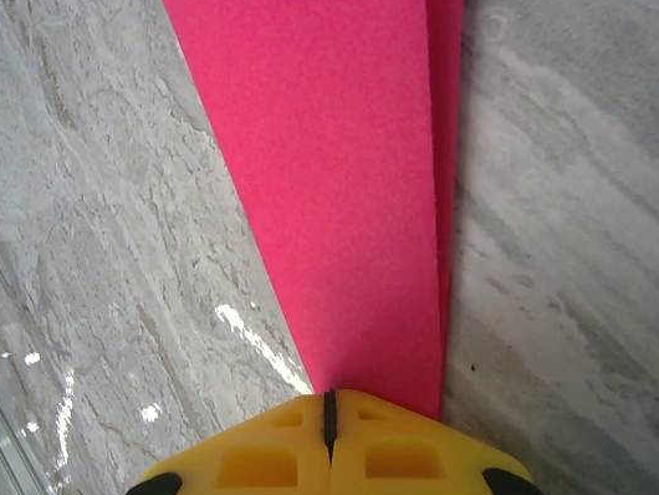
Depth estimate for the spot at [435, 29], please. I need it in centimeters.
6.8cm.
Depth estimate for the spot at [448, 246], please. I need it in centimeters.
7.6cm.
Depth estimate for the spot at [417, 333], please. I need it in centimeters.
8.1cm.
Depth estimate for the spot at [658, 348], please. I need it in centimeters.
6.1cm.
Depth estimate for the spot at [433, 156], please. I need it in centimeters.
7.3cm.
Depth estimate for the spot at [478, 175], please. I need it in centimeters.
7.1cm.
